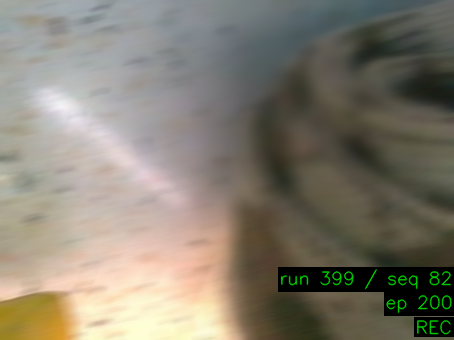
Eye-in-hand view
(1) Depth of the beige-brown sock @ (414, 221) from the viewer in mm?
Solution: about 61 mm
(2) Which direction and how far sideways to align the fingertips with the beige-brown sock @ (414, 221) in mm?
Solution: 20 mm to the right
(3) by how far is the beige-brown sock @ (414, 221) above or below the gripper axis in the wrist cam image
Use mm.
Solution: 36 mm up
